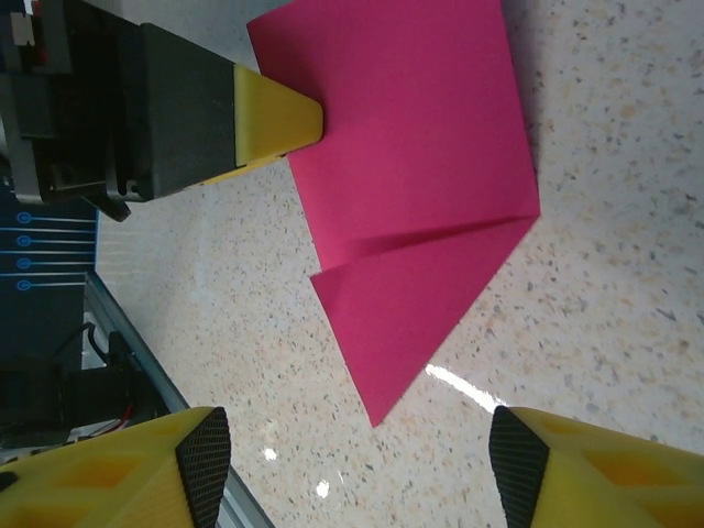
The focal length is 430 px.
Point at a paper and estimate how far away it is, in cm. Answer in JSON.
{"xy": [416, 184], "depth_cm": 17.0}
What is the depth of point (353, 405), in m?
0.228
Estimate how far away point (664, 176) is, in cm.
12.5
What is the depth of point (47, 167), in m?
0.149
